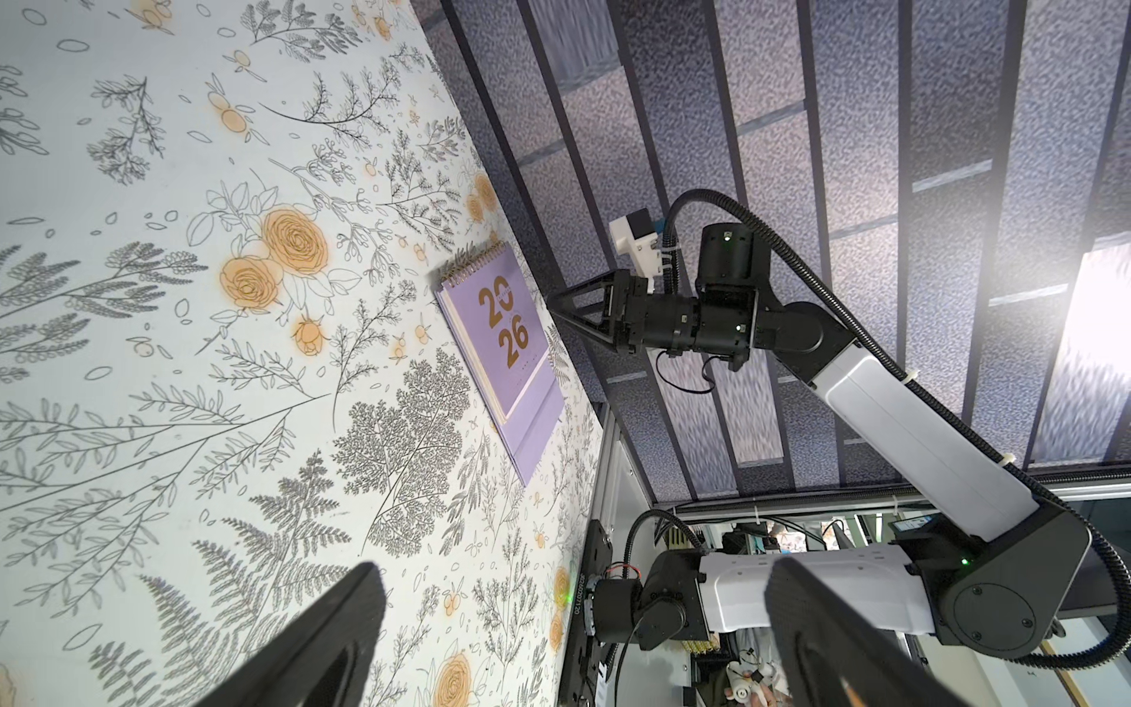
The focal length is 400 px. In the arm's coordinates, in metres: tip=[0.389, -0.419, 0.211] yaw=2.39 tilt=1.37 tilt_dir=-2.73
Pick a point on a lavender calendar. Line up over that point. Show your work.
Lavender calendar: pixel (485, 298)
Spot straight below the gripper: (172, 618)
Offset right in the picture ≈ 0.121 m
Offset up in the picture ≈ 0.266 m
Picture right, in the arm's axes = (cos(yaw), sin(yaw)) = (cos(2.39), sin(2.39)) = (-0.731, 0.683)
Picture up, in the arm's axes = (-sin(yaw), cos(yaw)) = (-0.683, -0.731)
Move = offset right × picture right + offset up × picture up = 0.121 × (-0.731, 0.683) + 0.266 × (-0.683, -0.731) = (-0.270, -0.112) m
New position = tip + move = (0.389, -0.419) + (-0.270, -0.112) = (0.119, -0.531) m
Length of the move = √((-0.270)² + (-0.112)²) = 0.292 m
Lined up before the move (within 0.02 m)? 0.292 ≥ 0.02, so no
